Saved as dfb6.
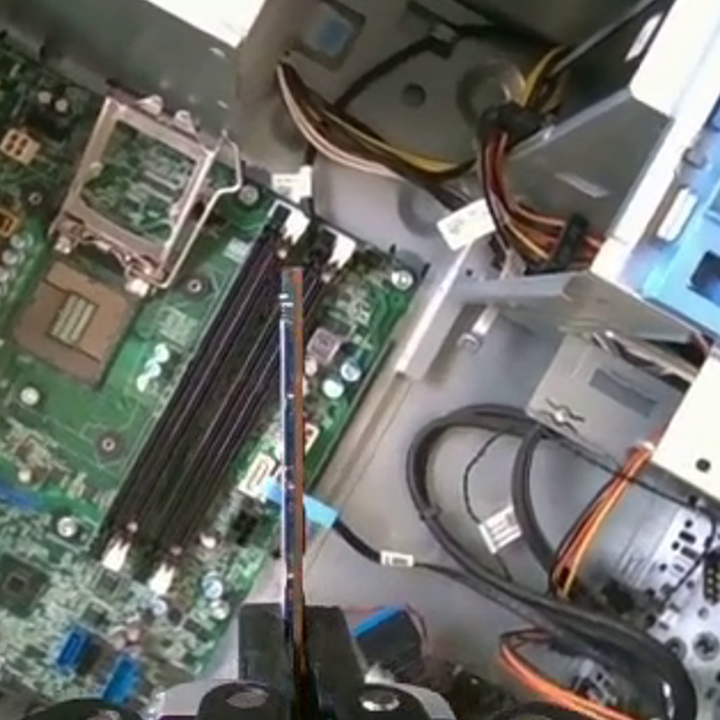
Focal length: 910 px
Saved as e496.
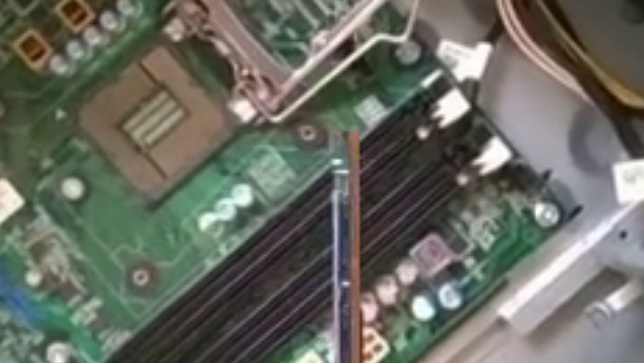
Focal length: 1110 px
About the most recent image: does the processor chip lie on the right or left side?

Left.

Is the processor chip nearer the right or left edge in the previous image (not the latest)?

Left.

